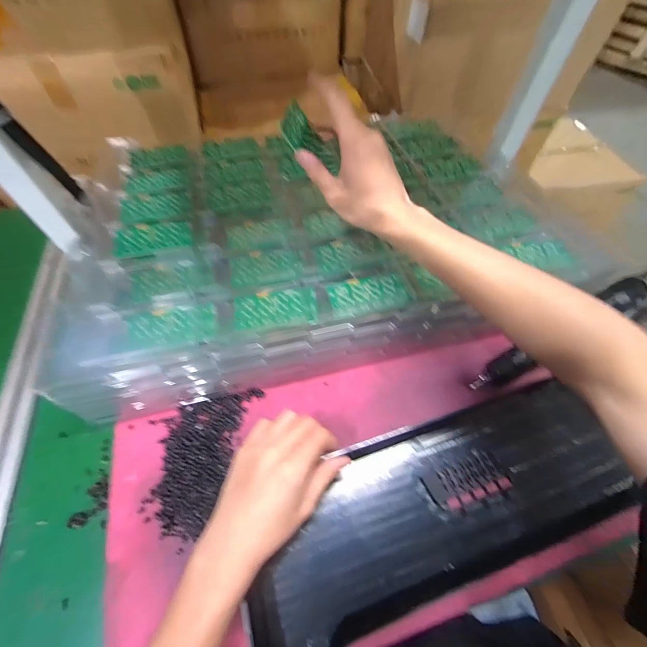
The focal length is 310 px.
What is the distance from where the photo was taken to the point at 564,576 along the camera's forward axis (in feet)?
2.238

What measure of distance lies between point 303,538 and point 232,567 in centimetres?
8.6

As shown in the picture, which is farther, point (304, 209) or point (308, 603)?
point (304, 209)

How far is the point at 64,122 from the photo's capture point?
0.692 meters

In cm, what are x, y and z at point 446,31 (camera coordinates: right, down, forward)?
(30.6, -72.7, 76.6)

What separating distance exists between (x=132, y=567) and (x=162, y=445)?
0.109 m

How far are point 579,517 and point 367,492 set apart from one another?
0.694 feet

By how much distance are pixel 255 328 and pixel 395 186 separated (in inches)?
8.23

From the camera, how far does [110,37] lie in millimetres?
644

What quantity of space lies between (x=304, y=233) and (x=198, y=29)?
1.091 meters

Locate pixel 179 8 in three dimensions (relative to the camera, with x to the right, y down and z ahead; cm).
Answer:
(-45.1, -98.3, 95.9)

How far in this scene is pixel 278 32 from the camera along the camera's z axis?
1.102 m

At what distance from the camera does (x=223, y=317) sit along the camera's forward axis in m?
0.351

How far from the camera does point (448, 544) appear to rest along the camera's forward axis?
0.302 m

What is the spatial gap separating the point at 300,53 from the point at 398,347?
4.395 feet

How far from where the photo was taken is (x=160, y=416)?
14.47 inches

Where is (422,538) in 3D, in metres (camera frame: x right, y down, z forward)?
(0.098, 0.213, 0.304)

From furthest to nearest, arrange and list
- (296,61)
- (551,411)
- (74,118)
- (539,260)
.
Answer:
(296,61) > (74,118) > (539,260) > (551,411)

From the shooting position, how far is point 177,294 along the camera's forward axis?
365 millimetres

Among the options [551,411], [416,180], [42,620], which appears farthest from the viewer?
[416,180]

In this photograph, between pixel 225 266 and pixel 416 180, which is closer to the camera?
pixel 225 266

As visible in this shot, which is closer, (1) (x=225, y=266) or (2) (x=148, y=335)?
(2) (x=148, y=335)

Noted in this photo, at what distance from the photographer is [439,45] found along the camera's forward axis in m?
0.795
